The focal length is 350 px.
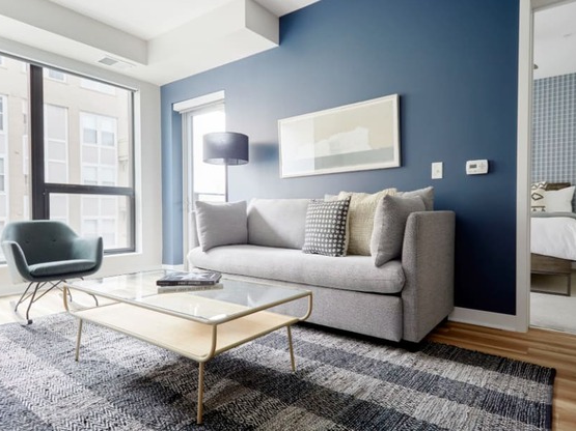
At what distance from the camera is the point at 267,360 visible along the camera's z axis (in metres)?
1.82

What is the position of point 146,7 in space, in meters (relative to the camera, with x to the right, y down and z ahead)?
(-1.32, -1.94, 3.30)

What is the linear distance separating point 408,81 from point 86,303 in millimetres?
3242

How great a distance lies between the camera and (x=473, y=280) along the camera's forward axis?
241 centimetres

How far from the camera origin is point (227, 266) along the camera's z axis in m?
2.65

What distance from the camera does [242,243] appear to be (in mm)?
3158

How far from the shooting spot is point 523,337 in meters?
2.13

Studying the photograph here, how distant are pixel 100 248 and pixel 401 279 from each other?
7.69ft

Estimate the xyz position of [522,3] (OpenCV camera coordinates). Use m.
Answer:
(1.48, -1.34, 2.17)

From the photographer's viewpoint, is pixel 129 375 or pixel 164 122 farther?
pixel 164 122

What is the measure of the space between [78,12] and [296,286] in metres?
3.36

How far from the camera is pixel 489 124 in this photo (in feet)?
7.60

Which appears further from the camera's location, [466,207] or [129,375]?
[466,207]

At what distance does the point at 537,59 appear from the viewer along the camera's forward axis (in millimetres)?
4352

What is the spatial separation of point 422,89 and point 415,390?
6.83 ft

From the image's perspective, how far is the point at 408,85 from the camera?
2673 mm

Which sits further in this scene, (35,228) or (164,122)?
(164,122)

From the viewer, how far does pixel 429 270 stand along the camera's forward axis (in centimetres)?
199

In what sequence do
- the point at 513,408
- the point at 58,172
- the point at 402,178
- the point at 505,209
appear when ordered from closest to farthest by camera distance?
the point at 513,408 → the point at 505,209 → the point at 402,178 → the point at 58,172

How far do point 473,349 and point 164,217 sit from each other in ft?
12.8

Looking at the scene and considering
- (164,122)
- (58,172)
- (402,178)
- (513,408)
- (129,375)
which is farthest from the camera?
(164,122)

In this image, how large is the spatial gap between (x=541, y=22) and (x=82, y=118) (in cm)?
501

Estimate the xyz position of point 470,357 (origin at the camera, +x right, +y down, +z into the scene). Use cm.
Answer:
(96, 75, 182)
